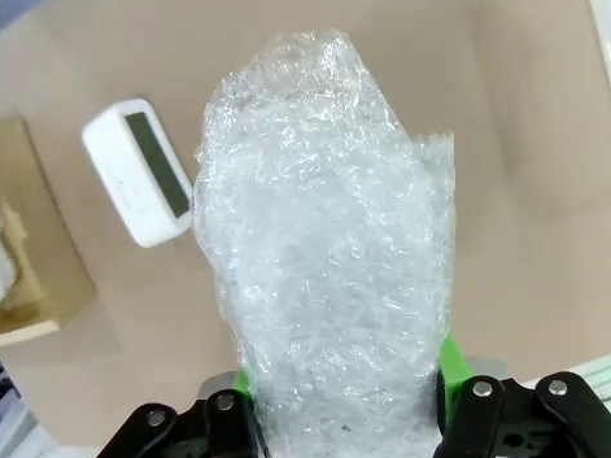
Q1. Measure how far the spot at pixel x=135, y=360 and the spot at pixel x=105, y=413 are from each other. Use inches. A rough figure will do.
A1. 5 in

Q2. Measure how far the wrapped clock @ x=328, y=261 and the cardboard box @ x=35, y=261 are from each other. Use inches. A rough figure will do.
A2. 19 in

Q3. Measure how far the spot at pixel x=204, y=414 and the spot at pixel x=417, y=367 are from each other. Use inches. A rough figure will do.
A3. 2 in

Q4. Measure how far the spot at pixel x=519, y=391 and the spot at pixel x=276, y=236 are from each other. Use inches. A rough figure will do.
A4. 3 in

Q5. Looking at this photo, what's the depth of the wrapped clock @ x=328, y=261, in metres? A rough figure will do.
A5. 0.10 m

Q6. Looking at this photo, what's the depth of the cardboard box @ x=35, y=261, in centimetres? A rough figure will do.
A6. 47 cm

